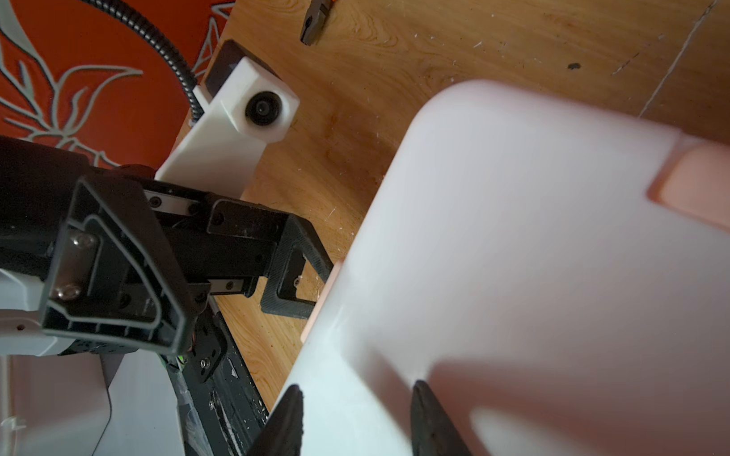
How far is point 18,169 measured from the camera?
0.382ft

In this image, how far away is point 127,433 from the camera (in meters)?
0.522

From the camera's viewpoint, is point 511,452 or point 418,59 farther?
point 418,59

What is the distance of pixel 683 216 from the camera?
6.9cm

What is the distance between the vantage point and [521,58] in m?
0.223

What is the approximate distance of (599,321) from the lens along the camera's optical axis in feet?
0.249

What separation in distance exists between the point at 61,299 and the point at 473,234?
14.9cm

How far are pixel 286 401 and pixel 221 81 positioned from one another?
0.481ft

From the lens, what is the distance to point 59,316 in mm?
113

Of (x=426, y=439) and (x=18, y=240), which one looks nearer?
(x=426, y=439)

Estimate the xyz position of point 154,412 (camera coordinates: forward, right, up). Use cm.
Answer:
(47.5, -34.0, -27.7)

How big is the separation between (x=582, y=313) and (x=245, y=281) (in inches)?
6.94

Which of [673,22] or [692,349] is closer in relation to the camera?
[692,349]

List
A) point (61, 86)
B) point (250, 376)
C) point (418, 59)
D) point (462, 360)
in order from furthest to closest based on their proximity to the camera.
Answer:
1. point (61, 86)
2. point (250, 376)
3. point (418, 59)
4. point (462, 360)

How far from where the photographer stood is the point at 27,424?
490 millimetres

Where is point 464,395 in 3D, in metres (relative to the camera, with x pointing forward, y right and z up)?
(0.090, 0.029, -0.047)

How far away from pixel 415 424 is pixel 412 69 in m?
0.264

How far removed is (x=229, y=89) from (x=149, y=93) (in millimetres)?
508

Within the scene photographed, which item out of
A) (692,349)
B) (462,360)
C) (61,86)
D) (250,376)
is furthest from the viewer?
(61,86)

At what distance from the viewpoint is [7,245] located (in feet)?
0.402

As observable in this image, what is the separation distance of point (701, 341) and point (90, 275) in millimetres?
184

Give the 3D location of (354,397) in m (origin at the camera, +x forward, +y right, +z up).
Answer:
(0.109, -0.004, -0.057)

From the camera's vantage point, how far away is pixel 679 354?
0.068 metres
